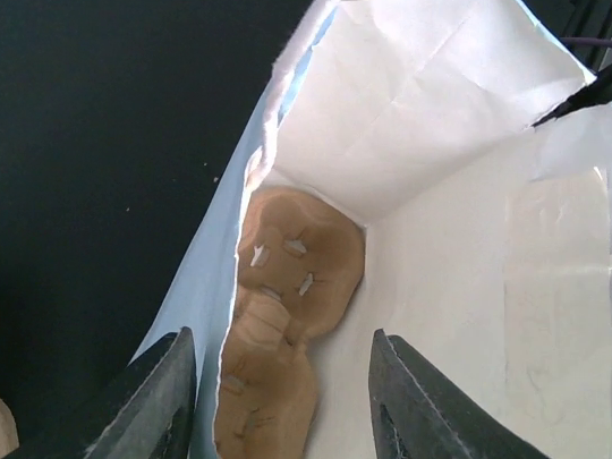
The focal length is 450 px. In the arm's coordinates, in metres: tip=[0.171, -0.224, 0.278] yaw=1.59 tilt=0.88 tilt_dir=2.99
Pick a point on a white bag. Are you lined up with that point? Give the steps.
White bag: at (461, 155)
Going straight down, the gripper lands at: (215, 386)
Error right in the picture ≈ 0.122 m
Error up in the picture ≈ 0.120 m
Picture right, in the arm's axes = (cos(yaw), sin(yaw)) = (cos(1.59), sin(1.59)) = (-0.019, 1.000)
Picture up, in the arm's axes = (-sin(yaw), cos(yaw)) = (-1.000, -0.019)
Move = error right × picture right + error up × picture up = 0.122 × (-0.019, 1.000) + 0.120 × (-1.000, -0.019) = (-0.122, 0.120) m
Goal = tip + move = (0.171, -0.224) + (-0.122, 0.120) = (0.049, -0.104) m
Distance to move = √((-0.122)² + 0.120²) = 0.171 m
Lined up (within 0.02 m)? 0.171 ≥ 0.02, so no
